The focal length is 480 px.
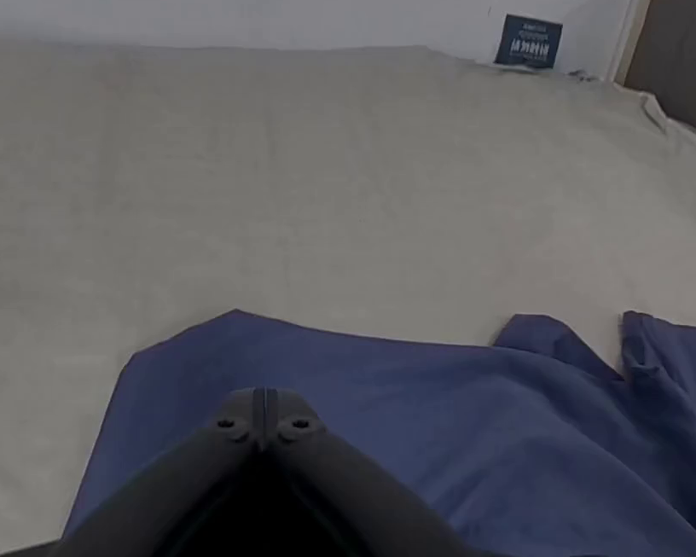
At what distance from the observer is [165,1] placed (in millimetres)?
810

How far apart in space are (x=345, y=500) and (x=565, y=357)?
35.8cm

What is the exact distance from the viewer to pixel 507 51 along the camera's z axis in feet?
3.478

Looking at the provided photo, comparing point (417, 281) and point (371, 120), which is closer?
point (417, 281)

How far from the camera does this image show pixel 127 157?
505mm

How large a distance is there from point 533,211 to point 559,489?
1.153 ft

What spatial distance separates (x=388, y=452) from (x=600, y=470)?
0.166 m

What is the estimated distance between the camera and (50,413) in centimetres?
28.6

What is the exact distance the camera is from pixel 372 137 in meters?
0.637

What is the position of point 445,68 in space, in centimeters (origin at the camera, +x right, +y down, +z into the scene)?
(21.1, -41.6, 91.3)

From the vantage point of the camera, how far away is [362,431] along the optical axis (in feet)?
1.079

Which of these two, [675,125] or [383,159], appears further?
[675,125]

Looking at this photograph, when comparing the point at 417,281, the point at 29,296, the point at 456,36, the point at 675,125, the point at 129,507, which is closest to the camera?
the point at 129,507

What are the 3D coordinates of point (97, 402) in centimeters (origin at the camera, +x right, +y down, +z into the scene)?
(-16.9, 9.3, 30.3)

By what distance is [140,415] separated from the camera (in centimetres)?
29.9

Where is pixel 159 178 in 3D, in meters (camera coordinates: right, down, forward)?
(-0.204, -0.106, 0.491)

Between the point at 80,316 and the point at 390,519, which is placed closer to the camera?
the point at 390,519

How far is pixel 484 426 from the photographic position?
13.19 inches

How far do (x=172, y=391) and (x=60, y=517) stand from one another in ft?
0.382

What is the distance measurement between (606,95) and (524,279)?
2.476 ft

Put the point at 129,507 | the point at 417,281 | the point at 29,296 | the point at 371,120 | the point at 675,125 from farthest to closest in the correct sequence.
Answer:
the point at 675,125, the point at 371,120, the point at 417,281, the point at 29,296, the point at 129,507

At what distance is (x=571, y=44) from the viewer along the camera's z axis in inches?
42.53

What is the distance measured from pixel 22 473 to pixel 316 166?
440 mm
